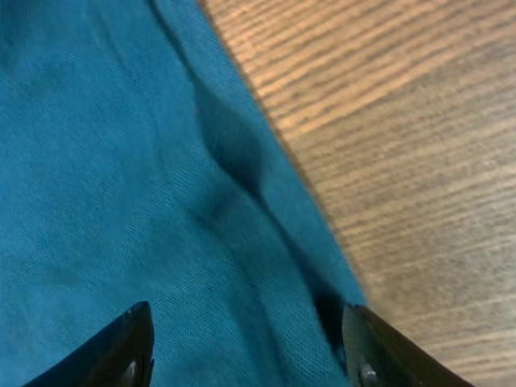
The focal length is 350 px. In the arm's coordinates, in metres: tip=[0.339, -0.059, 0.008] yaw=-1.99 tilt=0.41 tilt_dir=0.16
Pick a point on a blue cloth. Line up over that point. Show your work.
Blue cloth: at (112, 195)
Where the gripper would land: (270, 293)
Offset right in the picture ~ -0.059 m
Offset up in the picture ~ 0.032 m
Picture right, in the arm's axes = (cos(yaw), sin(yaw)) = (cos(-1.99), sin(-1.99)) = (-0.407, -0.913)
Picture up, in the arm's axes = (-sin(yaw), cos(yaw)) = (0.913, -0.407)
Move = offset right * picture right + offset up * picture up = -0.059 * (-0.407, -0.913) + 0.032 * (0.913, -0.407) = (0.053, 0.041) m
New position = tip + move = (0.339, -0.059) + (0.053, 0.041) = (0.392, -0.018) m
Length of the move = sqrt(0.053**2 + 0.041**2) = 0.067 m
Lined up before the move (within 0.02 m)? 0.067 >= 0.02, so no
